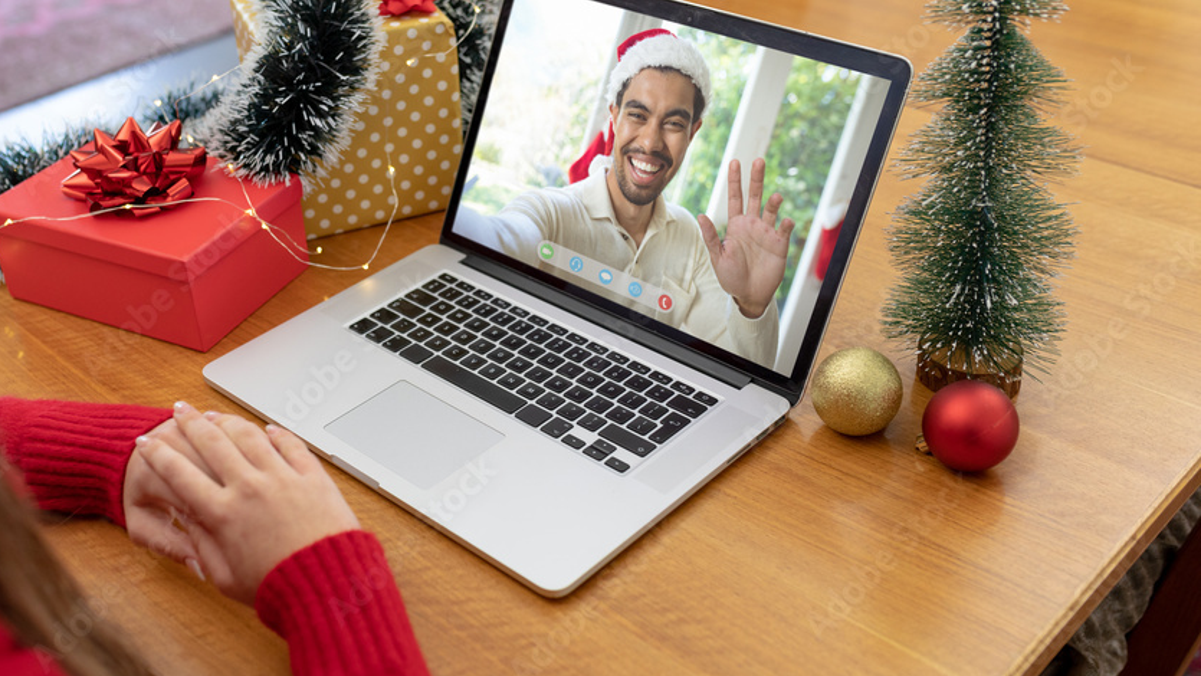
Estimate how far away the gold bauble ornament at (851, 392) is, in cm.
73.9
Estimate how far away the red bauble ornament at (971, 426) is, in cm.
69.7
